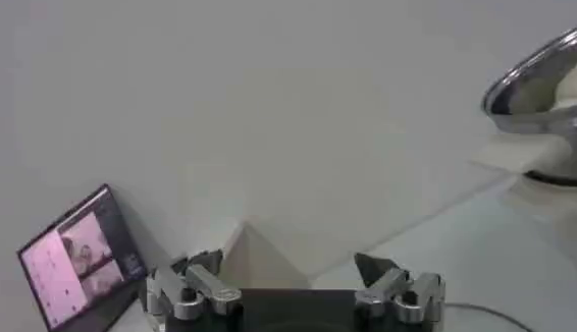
Is the spot at pixel (506, 83) at less than 200 millimeters from the camera?
=> nope
What's the camera's distance to the spot at pixel (104, 129)? Reply in plain English.
=> The range from the camera to the spot at pixel (104, 129) is 748 millimeters.
Now find how far the spot at pixel (314, 109) is from the spot at pixel (115, 84). Reply in plain English.
=> Going straight from the spot at pixel (115, 84) to the spot at pixel (314, 109) covers 434 millimeters.
